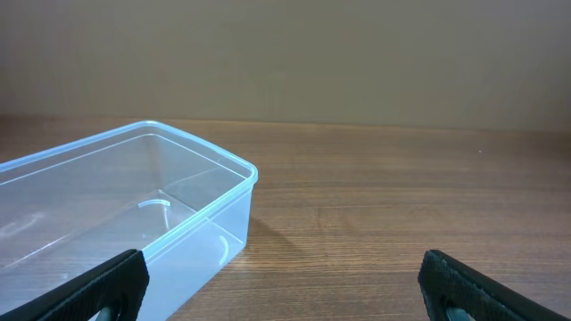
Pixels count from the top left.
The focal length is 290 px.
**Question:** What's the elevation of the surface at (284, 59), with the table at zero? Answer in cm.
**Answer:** 12.9 cm

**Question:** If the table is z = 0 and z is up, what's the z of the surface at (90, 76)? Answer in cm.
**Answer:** 7.9 cm

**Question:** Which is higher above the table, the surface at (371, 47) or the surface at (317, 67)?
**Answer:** The surface at (371, 47)

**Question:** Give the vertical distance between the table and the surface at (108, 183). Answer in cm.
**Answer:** 4.7 cm

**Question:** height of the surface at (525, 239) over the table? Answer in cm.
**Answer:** 0.0 cm

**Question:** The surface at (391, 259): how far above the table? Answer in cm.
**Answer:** 0.0 cm

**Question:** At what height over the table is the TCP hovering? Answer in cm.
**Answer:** 17.0 cm

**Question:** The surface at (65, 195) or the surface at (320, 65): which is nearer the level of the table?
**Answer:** The surface at (65, 195)

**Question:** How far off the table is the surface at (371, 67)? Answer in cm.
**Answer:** 12.1 cm

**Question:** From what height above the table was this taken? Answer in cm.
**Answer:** 24.8 cm

